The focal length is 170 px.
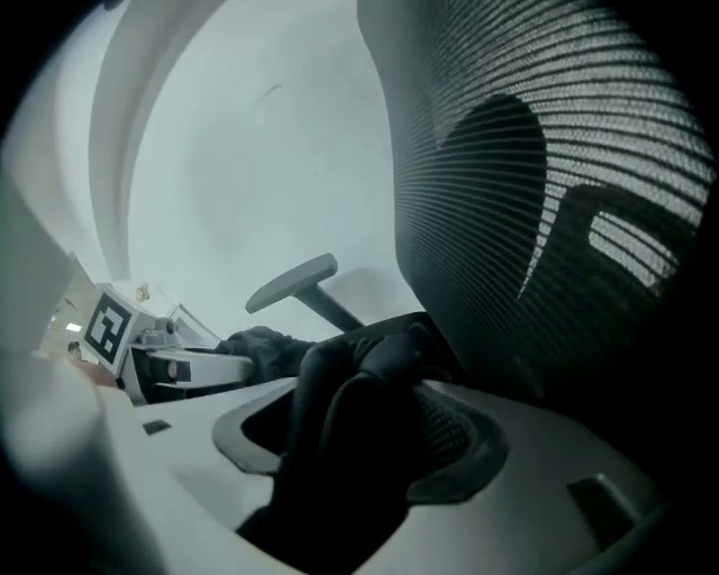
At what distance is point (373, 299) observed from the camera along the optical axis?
0.48 m

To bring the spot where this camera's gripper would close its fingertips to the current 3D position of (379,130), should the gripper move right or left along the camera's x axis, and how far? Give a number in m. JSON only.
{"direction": "right", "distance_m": 0.038}

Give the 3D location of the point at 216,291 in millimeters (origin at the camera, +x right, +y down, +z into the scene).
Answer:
(-633, 11, 614)

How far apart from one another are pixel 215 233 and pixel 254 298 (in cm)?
28.5

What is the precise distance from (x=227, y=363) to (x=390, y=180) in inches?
13.89

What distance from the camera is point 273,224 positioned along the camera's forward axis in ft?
1.23

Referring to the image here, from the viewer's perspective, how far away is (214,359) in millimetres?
112

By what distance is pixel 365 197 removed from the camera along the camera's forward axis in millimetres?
306

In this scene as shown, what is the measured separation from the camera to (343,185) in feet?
0.98

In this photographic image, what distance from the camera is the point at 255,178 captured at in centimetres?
30.1

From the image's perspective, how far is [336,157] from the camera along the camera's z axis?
0.867ft

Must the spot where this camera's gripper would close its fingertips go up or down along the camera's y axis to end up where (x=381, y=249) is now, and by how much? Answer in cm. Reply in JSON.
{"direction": "up", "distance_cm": 14.1}

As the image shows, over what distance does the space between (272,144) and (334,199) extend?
173 mm

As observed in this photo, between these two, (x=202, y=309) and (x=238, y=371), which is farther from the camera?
(x=202, y=309)

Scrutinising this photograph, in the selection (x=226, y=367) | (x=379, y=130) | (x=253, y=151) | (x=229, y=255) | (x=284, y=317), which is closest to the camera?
(x=226, y=367)

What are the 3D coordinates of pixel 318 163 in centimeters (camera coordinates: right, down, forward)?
(-8.0, -23.8, 27.4)

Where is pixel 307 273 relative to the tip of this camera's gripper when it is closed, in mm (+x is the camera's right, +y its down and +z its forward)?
(-95, -83, 209)

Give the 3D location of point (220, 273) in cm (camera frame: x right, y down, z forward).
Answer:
(-52.3, -5.8, 52.9)

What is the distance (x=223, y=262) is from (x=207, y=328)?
0.80 metres

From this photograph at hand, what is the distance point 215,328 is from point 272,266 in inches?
33.47

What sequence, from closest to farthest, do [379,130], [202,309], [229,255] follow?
1. [379,130]
2. [229,255]
3. [202,309]

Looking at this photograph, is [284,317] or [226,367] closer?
[226,367]

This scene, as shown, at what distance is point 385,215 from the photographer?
323 mm

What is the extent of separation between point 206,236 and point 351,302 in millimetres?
522

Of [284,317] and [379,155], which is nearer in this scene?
[379,155]

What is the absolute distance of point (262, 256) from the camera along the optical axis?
1.465ft

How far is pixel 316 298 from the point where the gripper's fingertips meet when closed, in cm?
26.8
